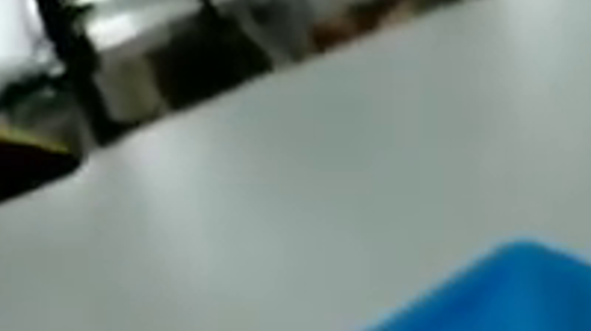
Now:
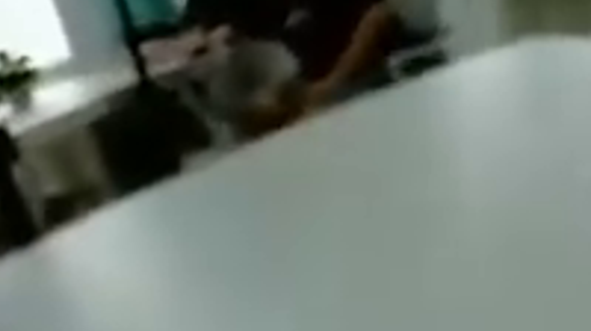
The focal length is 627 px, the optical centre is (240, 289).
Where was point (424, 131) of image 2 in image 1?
[490, 44]
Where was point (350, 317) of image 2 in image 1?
[452, 184]
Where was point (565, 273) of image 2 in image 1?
out of view
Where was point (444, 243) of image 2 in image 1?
[530, 127]
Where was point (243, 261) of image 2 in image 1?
[341, 145]
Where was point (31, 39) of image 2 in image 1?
out of view
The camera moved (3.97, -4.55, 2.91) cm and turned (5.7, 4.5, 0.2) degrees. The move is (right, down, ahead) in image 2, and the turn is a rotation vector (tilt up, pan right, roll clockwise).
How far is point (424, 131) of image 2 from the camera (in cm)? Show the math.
Same point in image 1: (490, 44)
Lens distortion: too large to triangulate
Depth by eye: about 64.0 cm
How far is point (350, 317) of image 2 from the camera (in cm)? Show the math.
Same point in image 1: (452, 184)
Lens distortion: too large to triangulate
Depth by eye: about 36.4 cm
